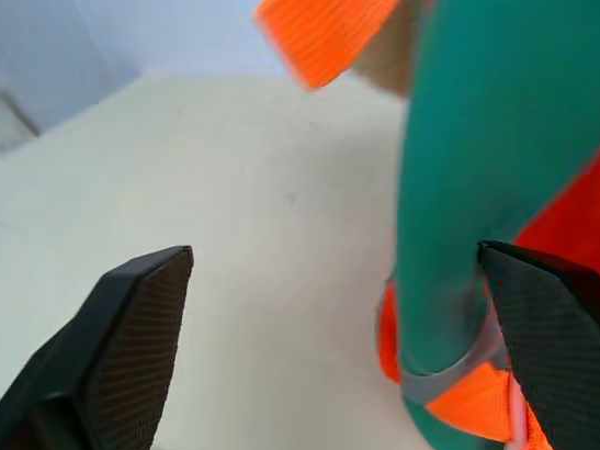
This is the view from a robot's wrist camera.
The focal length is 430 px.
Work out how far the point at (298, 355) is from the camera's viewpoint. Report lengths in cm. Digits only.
24.0

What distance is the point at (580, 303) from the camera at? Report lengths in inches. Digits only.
2.6

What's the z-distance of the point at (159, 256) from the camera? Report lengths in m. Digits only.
0.090

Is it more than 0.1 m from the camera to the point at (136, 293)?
nope

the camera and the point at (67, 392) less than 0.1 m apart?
yep

